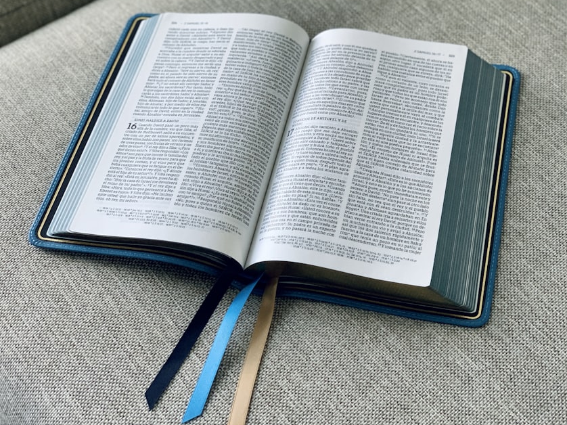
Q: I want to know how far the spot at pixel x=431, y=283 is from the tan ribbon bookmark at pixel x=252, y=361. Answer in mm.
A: 123
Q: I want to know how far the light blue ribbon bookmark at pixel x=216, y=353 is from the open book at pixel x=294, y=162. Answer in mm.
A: 135
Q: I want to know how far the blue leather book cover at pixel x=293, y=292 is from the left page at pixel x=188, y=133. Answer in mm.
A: 131
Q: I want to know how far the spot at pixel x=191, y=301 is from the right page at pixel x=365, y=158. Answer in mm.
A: 150
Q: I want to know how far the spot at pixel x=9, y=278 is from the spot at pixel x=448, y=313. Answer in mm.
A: 291
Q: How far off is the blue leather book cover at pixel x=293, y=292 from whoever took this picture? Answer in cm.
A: 61
